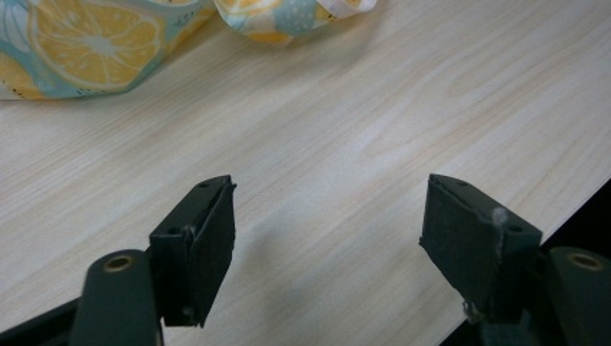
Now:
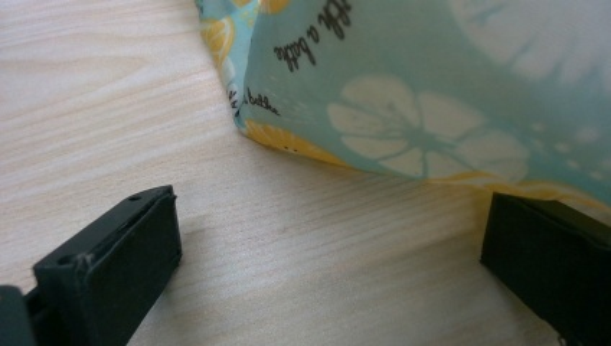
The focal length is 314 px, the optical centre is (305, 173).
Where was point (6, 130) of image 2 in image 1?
out of view
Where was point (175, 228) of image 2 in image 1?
on the gripper
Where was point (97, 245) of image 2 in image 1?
on the gripper
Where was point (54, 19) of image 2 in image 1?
out of view
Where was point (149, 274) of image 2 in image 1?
on the gripper
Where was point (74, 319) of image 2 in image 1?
on the gripper
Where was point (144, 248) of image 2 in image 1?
on the gripper
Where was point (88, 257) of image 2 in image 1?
on the gripper
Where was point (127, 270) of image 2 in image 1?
on the gripper
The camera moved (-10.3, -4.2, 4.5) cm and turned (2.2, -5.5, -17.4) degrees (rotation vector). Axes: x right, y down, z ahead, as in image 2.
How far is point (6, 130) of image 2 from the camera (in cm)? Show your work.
In image 1: out of view, so can't triangulate
Depth by eye ≈ 11.8 cm
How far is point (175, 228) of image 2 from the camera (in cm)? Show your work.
In image 1: it moves with the camera, so can't triangulate
Depth by eye ≈ 8.3 cm
